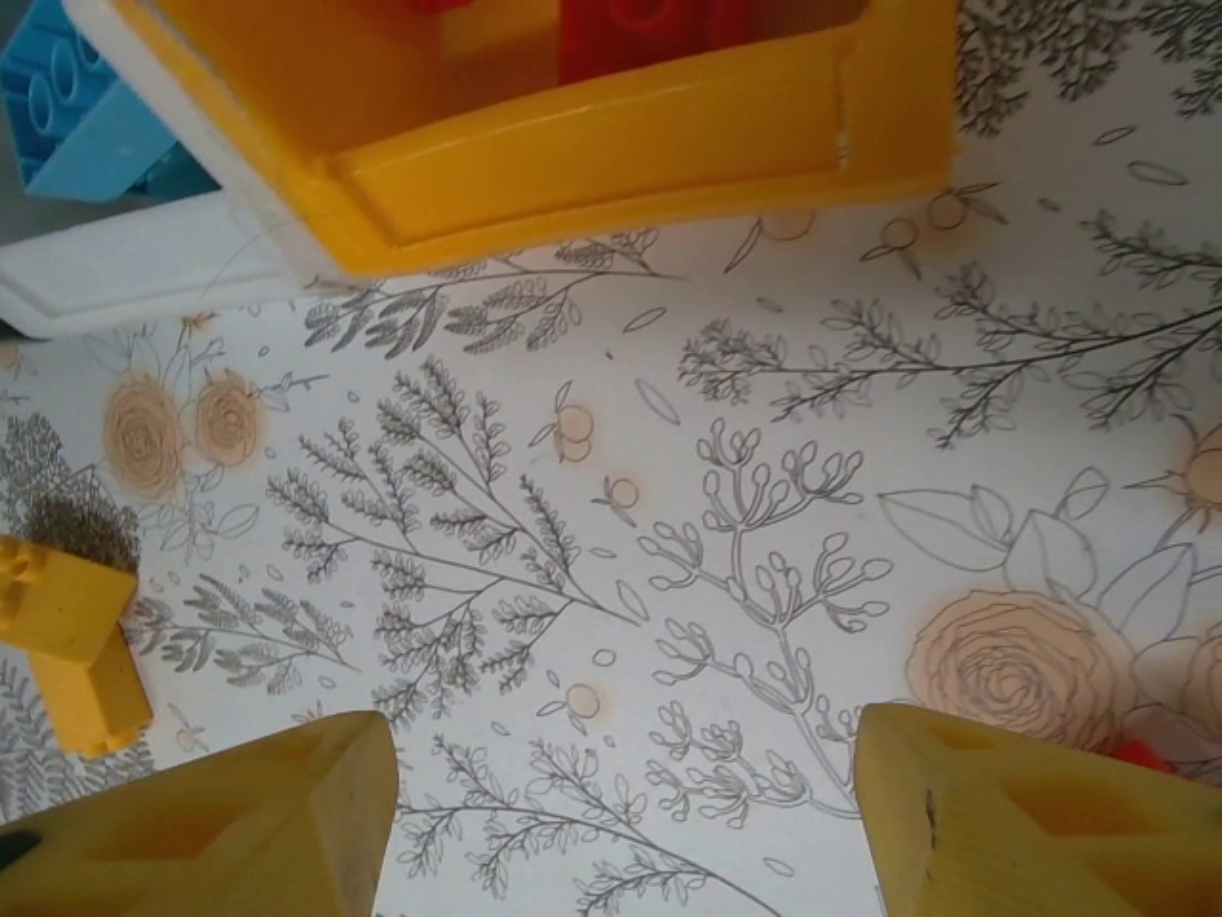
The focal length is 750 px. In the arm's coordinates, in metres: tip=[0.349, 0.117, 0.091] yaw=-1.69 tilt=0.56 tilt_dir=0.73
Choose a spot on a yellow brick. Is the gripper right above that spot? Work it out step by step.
Yellow brick: at (96, 702)
Spot straight below the gripper: (771, 591)
Gap right in the image ≈ -0.225 m
Gap up in the image ≈ -0.055 m
Image right, in the arm's axes = (cos(yaw), sin(yaw)) = (cos(-1.69), sin(-1.69)) = (-0.119, -0.993)
Image up, in the arm's axes = (-sin(yaw), cos(yaw)) = (0.993, -0.119)
Move = gap right × image right + gap up × image up = -0.225 × (-0.119, -0.993) + (-0.055) × (0.993, -0.119) = (-0.028, 0.230) m
New position = tip + move = (0.349, 0.117) + (-0.028, 0.230) = (0.321, 0.347) m
Distance to move = √((-0.028)² + 0.230²) = 0.232 m
Lined up (within 0.02 m)? 0.232 ≥ 0.02, so no
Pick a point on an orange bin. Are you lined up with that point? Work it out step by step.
Orange bin: at (426, 142)
Spot straight below the gripper: (771, 591)
Gap right in the image ≈ -0.049 m
Gap up in the image ≈ 0.089 m
Image right, in the arm's axes = (cos(yaw), sin(yaw)) = (cos(-1.69), sin(-1.69)) = (-0.119, -0.993)
Image up, in the arm's axes = (-sin(yaw), cos(yaw)) = (0.993, -0.119)
Move = gap right × image right + gap up × image up = -0.049 × (-0.119, -0.993) + 0.089 × (0.993, -0.119) = (0.094, 0.038) m
New position = tip + move = (0.349, 0.117) + (0.094, 0.038) = (0.443, 0.155) m
Distance to move = √(0.094² + 0.038²) = 0.101 m
Lined up (within 0.02 m)? 0.101 ≥ 0.02, so no
